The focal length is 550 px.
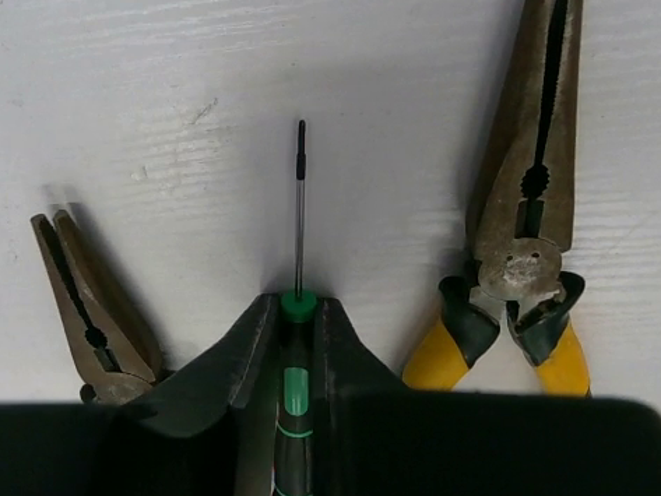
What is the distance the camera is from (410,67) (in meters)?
0.105

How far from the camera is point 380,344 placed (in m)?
0.158

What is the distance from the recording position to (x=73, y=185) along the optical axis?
0.122 metres

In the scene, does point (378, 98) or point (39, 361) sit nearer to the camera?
point (378, 98)

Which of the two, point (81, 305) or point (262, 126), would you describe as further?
point (81, 305)

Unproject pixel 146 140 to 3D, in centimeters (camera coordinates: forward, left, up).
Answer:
(11.5, 3.9, 2.3)

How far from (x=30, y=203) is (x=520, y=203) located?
0.362ft

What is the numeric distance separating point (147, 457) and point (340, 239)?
9.1cm

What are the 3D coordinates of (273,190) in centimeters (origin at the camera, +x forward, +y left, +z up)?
(12.3, 1.3, 1.3)

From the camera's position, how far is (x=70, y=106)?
11.0 cm

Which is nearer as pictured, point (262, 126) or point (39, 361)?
point (262, 126)

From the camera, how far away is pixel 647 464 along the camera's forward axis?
3.2 centimetres

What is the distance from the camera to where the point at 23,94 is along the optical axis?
108 mm

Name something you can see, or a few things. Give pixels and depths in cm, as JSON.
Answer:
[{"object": "thin green-black screwdriver", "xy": [294, 391], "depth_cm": 14.7}]

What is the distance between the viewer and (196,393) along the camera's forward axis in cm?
8.1

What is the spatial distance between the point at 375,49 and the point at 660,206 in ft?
0.251

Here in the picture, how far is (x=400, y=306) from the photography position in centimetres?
14.7

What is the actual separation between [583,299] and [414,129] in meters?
0.071
